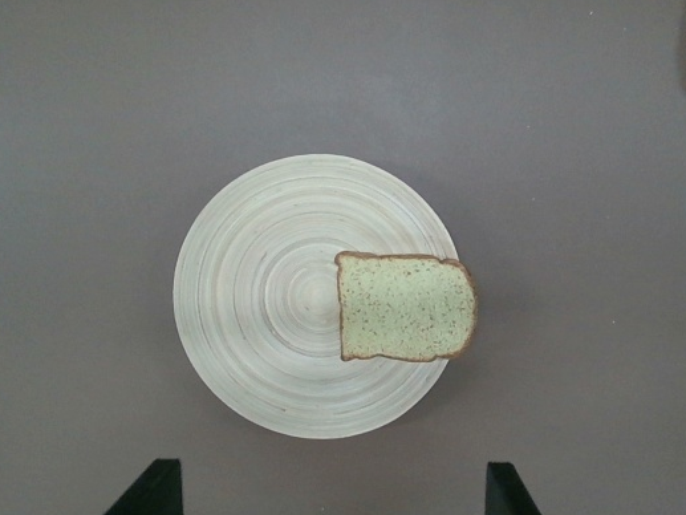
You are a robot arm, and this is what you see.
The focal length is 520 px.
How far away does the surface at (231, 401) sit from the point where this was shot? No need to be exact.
55 cm.

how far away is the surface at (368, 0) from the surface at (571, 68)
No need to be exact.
22 cm.

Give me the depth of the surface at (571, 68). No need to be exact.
53 cm.

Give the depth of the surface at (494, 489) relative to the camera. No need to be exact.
14 cm.

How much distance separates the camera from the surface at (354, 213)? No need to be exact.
54 cm.

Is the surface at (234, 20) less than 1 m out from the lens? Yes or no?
Yes.

